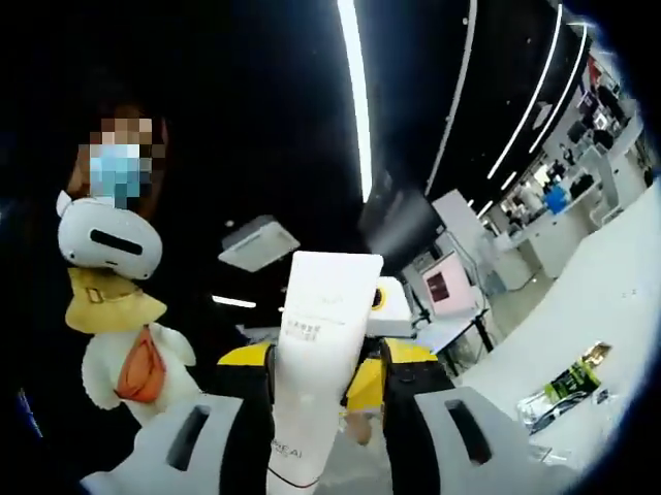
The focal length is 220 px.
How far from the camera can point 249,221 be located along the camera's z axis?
9.405 ft

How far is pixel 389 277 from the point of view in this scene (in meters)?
0.223

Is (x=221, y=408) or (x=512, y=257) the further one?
(x=512, y=257)

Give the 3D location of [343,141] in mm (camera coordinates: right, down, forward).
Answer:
(194, -1266, 2361)

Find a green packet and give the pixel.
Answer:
(566, 387)

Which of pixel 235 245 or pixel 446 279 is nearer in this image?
pixel 446 279

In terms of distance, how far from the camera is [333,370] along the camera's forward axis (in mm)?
99

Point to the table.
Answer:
(630, 299)

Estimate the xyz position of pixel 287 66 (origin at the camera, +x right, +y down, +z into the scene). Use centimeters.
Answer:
(-34.5, -160.7, 140.4)

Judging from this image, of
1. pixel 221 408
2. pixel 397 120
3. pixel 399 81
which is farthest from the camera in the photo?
pixel 397 120

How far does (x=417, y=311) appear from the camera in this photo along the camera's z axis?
4.814ft

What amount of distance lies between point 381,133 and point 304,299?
9.406 feet

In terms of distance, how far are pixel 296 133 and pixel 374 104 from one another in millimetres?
944

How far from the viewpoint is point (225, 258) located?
2857mm

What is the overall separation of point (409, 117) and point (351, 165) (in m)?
1.043

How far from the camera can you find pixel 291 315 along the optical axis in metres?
0.116

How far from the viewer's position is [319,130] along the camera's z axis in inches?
83.65

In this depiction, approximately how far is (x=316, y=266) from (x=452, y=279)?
2.591 ft

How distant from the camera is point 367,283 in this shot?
0.113 metres
